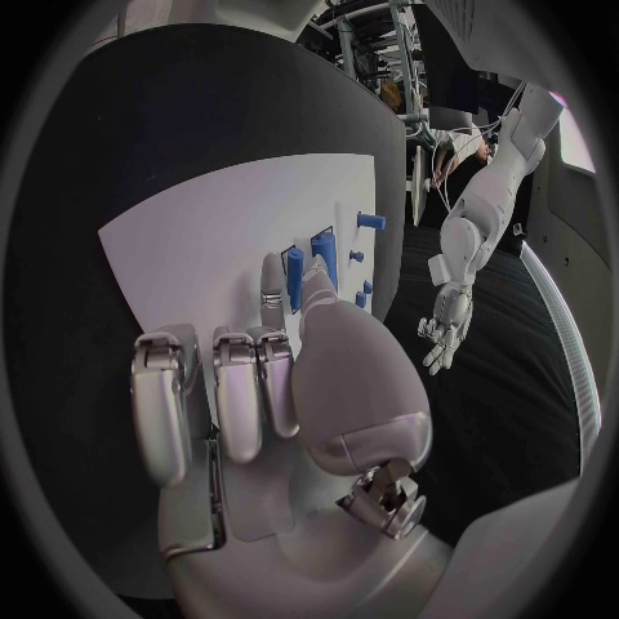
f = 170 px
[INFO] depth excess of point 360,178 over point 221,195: 5.7 inches
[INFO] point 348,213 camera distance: 9.4 inches
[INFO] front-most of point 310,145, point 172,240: point 172,240
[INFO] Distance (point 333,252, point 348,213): 3.9 inches
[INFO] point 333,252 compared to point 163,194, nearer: point 163,194
